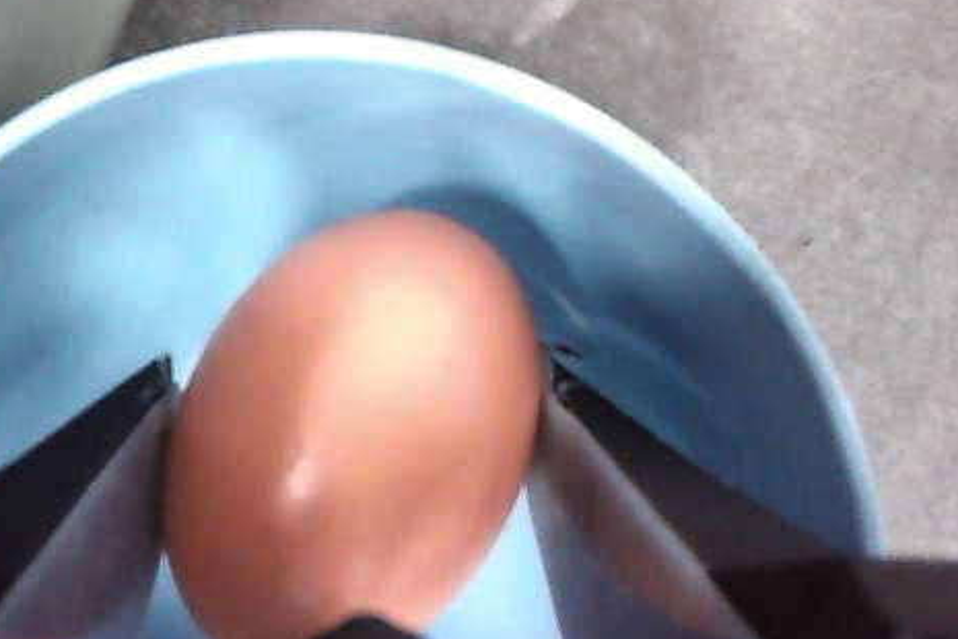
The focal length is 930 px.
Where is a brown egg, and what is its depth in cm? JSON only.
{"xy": [357, 427], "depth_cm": 9.7}
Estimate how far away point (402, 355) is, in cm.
10.1
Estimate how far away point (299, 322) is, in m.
0.104
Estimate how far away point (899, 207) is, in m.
0.147
